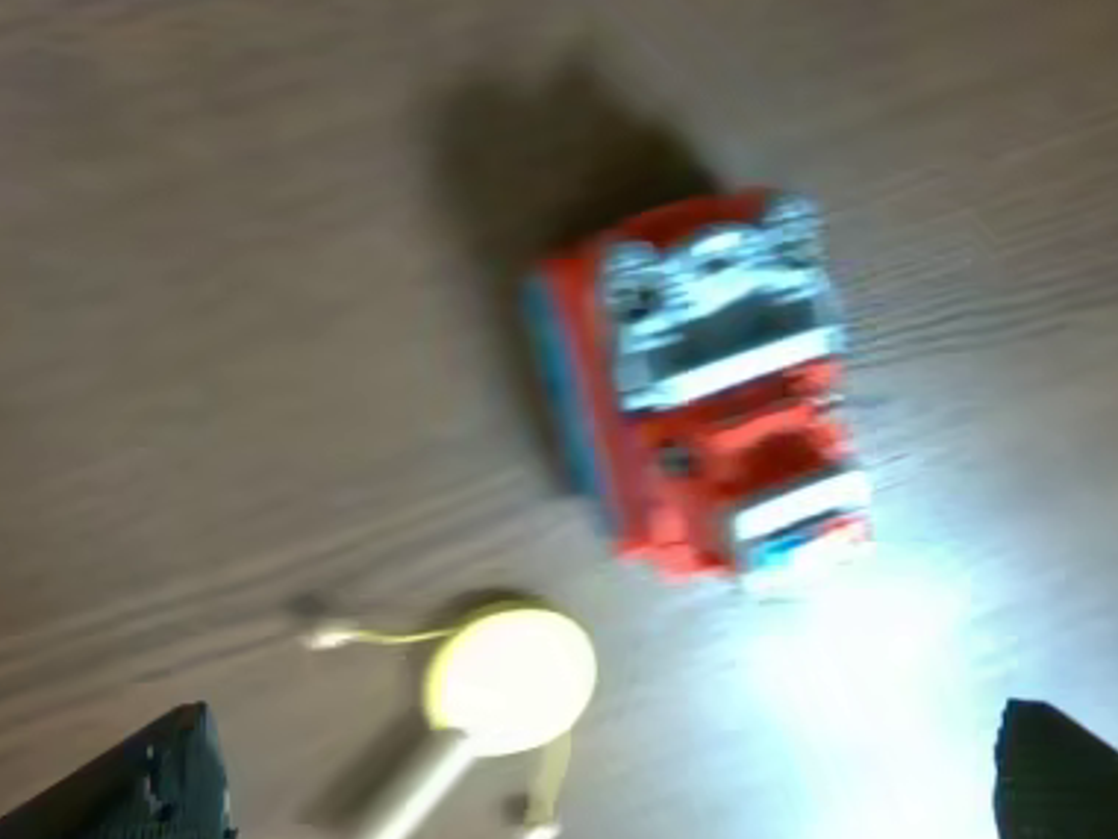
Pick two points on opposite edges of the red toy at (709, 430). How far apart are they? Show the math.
Real size ≈ 9.4 cm
Endpoints: (660, 209), (744, 582)
Size in pixels = sqrt((744 - 660)^2 + (582 - 209)^2) = 382 px
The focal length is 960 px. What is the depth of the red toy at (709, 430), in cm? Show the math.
Depth = focal length * real size / size in pixels = 960 * 9.4 / 382 = 23.6 cm
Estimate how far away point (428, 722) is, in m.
0.304
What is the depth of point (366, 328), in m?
0.263
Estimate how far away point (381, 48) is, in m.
0.244
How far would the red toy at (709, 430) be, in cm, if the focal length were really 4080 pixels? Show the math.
Depth = focal length * real size / size in pixels = 4080 * 9.4 / 382 = 100.4 cm
